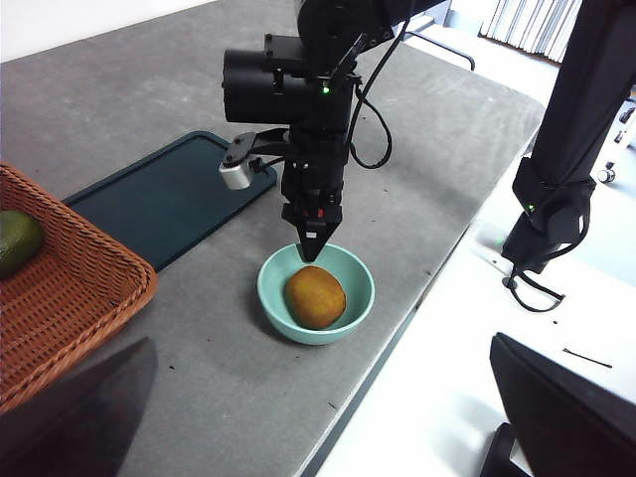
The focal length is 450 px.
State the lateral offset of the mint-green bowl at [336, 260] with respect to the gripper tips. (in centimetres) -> 1.1 to the right
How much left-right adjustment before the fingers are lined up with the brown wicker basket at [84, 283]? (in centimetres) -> 25.0 to the left
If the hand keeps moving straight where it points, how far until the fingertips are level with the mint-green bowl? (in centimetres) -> 36.4
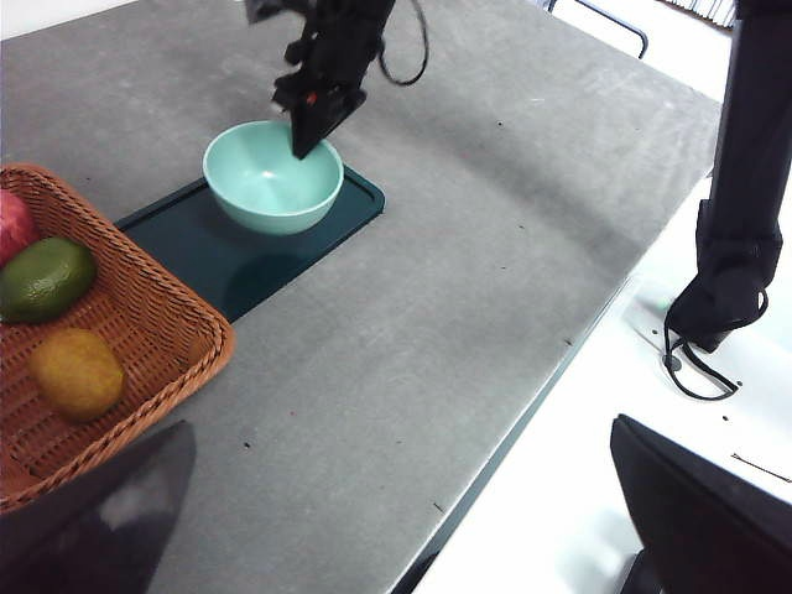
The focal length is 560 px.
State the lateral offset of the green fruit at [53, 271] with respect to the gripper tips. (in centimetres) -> 27.9 to the left
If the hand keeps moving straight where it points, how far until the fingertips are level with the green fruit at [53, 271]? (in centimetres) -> 32.1
